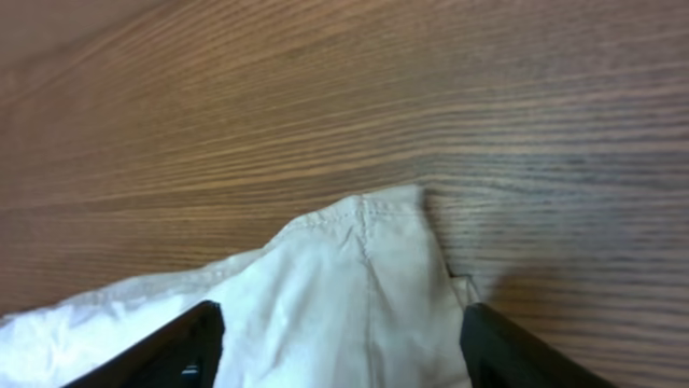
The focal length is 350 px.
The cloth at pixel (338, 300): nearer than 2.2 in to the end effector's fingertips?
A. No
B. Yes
A
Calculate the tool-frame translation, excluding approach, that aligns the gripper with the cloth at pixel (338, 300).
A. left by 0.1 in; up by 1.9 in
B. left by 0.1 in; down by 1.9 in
B
